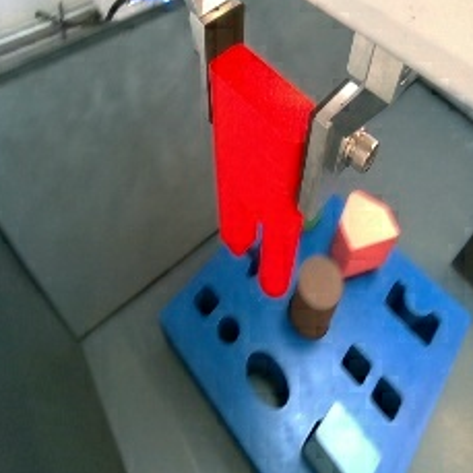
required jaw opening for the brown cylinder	36mm.
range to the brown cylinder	278mm.
